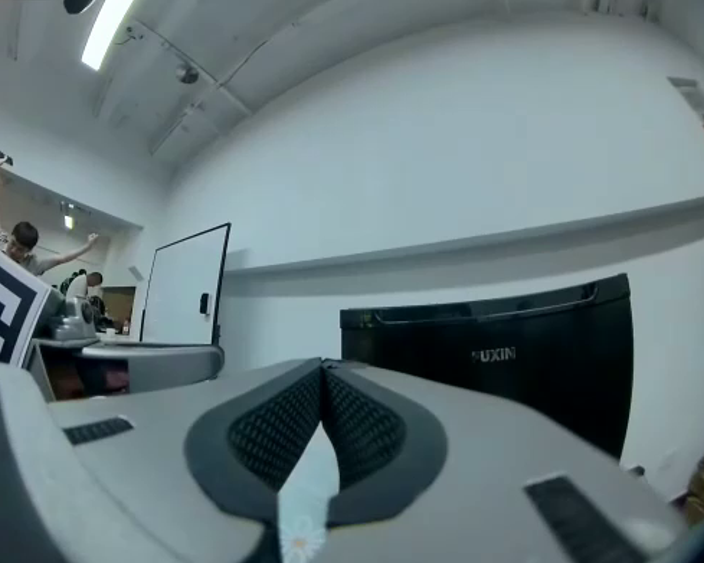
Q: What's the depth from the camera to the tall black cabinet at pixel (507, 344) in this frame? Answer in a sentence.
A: The tall black cabinet at pixel (507, 344) is at a depth of 8.7 inches.
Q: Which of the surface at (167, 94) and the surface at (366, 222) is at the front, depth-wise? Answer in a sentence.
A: Of the surface at (167, 94) and the surface at (366, 222), the shallower in depth is the surface at (366, 222).
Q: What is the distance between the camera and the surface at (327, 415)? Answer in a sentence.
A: In camera coordinates, the surface at (327, 415) has a depth of 4.1 inches.
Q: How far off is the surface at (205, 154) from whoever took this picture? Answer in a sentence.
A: Looking through the camera, the surface at (205, 154) is about 70.0 inches away.
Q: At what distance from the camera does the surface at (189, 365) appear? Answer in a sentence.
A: The surface at (189, 365) appears at a camera distance of 4.8 inches.
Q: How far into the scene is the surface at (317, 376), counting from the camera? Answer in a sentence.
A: From where the picture was taken, the surface at (317, 376) is about 4.0 inches away.
